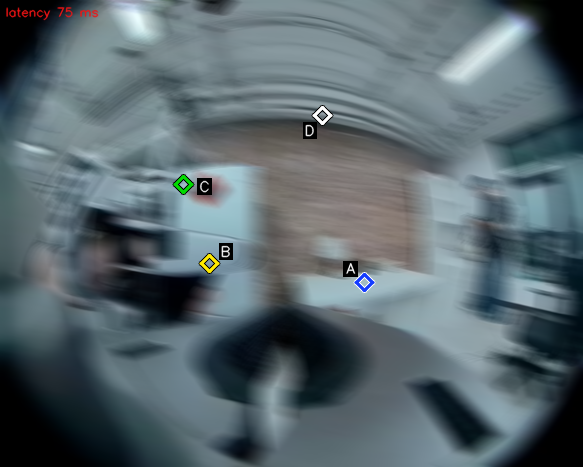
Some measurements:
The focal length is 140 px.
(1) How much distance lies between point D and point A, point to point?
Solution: 1766 mm
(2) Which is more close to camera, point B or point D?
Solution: Point B
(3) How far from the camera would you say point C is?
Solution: 655 mm
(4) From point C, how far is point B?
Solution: 863 mm
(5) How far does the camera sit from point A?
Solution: 978 mm
